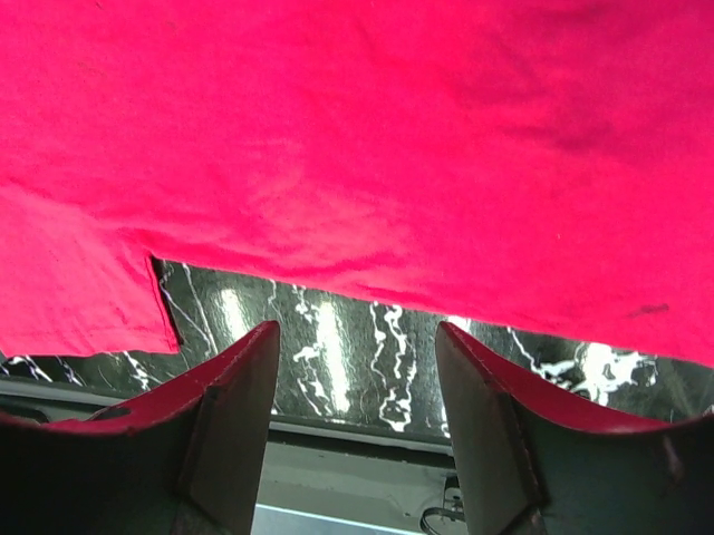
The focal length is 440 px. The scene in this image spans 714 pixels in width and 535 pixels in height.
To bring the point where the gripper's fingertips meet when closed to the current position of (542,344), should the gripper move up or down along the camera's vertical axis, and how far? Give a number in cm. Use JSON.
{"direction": "down", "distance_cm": 2.4}

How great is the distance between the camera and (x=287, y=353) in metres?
0.314

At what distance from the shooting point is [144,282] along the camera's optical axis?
0.968 feet

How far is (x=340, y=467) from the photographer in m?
0.390

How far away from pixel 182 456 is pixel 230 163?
0.608 ft

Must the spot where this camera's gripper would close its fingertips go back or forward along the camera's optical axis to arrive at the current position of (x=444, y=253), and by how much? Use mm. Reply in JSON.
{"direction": "forward", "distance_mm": 86}

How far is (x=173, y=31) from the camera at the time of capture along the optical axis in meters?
0.194

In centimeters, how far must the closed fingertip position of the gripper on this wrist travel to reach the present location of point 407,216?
9.4

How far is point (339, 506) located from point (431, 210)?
0.342 metres

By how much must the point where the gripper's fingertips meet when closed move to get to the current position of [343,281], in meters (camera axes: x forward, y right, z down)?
(0.112, -0.009, -0.014)

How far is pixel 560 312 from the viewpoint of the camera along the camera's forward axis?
9.56 inches

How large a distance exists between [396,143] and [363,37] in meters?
0.047

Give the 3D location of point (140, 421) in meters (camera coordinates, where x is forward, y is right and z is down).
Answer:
(0.067, -0.034, 0.023)

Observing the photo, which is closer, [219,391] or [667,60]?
[219,391]

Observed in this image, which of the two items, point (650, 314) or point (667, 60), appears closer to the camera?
point (667, 60)

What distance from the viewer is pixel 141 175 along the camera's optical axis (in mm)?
243

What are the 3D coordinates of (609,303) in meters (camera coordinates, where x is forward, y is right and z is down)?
(0.233, 0.133, 0.017)

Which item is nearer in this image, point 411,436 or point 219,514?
point 219,514

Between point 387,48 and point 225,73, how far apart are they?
76 millimetres

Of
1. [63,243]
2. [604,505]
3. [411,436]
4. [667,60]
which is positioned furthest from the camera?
[411,436]

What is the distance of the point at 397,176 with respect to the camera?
0.702 ft

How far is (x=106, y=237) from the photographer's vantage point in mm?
277

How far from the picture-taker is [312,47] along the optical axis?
186 millimetres

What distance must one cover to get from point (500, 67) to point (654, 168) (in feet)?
0.266

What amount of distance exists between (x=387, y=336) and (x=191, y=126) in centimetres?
16.7

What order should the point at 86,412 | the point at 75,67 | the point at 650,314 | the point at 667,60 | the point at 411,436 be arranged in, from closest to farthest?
the point at 667,60 → the point at 75,67 → the point at 650,314 → the point at 411,436 → the point at 86,412

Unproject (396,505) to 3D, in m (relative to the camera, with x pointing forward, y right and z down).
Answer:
(0.407, 0.033, 0.219)
